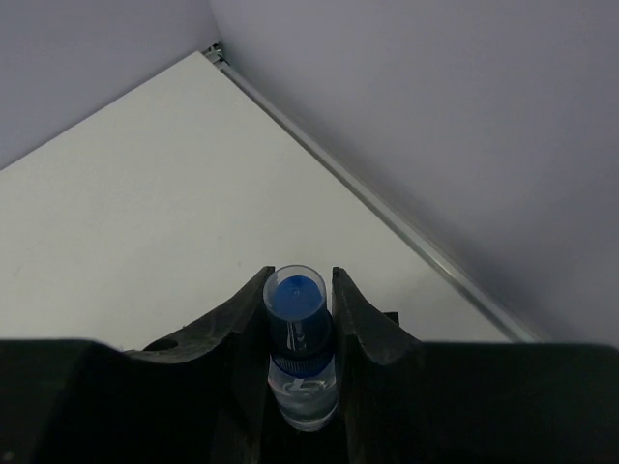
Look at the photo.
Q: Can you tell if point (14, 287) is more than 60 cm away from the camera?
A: nope
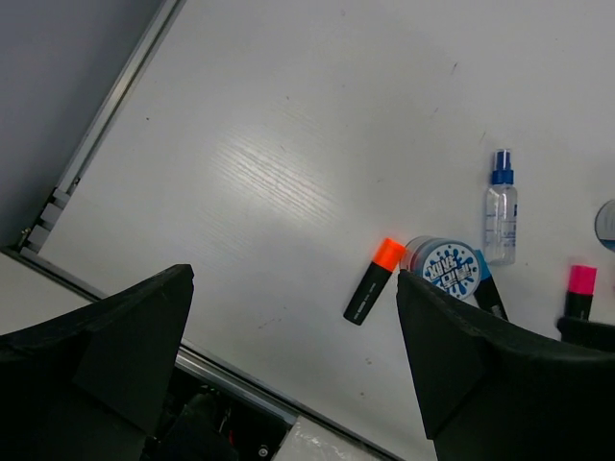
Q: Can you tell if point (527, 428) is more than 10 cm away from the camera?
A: nope
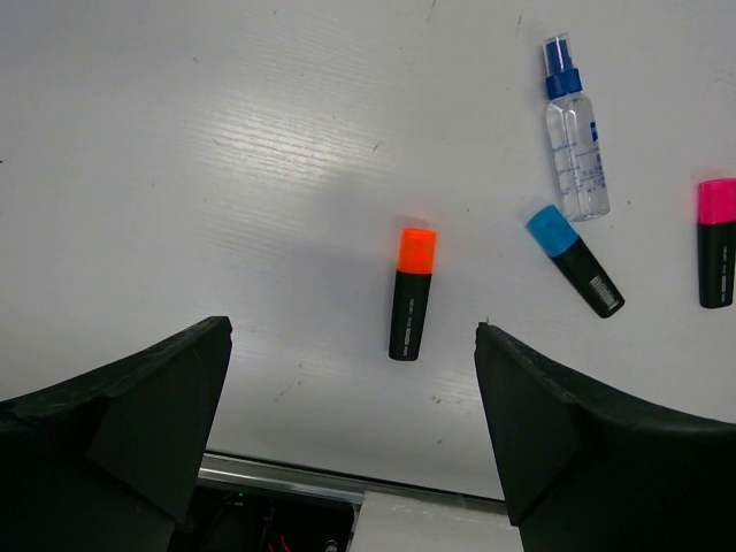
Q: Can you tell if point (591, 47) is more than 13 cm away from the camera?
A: yep
